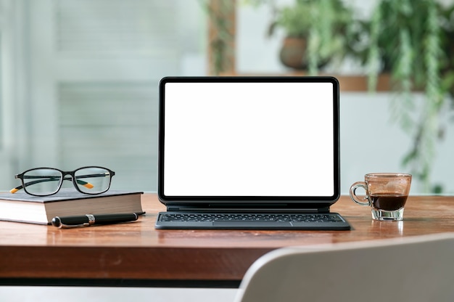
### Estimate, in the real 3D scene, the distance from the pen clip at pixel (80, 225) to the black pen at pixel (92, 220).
0.02 m

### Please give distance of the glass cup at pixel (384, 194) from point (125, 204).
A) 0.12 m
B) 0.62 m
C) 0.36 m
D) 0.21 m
C)

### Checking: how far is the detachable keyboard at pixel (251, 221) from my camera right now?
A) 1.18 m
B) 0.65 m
A)

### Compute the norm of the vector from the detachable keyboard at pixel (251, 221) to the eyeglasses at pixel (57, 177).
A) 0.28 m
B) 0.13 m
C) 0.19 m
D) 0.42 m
A)

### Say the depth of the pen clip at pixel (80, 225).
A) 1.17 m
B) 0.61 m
A)

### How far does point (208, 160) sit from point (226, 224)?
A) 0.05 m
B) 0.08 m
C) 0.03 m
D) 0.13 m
D)

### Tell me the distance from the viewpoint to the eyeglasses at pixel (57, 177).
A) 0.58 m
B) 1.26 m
B)

